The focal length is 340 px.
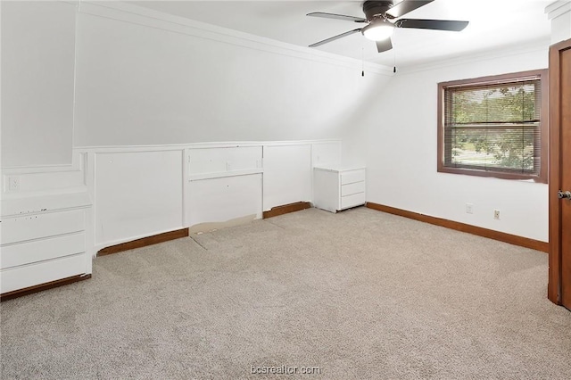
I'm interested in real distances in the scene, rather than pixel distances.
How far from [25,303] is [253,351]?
1.84 m

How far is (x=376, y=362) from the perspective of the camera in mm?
1914

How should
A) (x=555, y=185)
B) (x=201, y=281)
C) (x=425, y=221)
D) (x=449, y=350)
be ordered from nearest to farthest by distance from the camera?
(x=449, y=350)
(x=555, y=185)
(x=201, y=281)
(x=425, y=221)

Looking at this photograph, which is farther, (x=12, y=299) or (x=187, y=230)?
(x=187, y=230)

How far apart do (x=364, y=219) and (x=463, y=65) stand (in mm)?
2342

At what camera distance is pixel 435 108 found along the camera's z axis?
458 cm

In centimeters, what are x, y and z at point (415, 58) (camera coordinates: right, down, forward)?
(162, -164, 430)

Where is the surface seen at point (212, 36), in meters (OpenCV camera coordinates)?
(-0.65, -1.38, 3.09)

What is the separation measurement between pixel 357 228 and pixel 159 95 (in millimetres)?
2845

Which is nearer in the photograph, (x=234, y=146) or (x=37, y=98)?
(x=37, y=98)

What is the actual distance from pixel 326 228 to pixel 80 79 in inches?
123

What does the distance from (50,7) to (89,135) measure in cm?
133

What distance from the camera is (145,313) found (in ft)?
8.00

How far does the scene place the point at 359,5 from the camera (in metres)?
2.58

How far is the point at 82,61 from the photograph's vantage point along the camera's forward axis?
2.73m

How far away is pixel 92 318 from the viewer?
237cm

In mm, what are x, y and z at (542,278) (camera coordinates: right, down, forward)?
(2219, 765, 2969)

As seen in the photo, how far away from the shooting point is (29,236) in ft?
8.80

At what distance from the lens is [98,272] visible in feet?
10.3

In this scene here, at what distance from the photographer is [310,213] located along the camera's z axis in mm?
5273

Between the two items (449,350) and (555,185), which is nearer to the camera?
(449,350)

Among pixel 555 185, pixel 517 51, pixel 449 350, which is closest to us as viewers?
pixel 449 350

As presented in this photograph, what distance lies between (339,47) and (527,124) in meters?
2.23
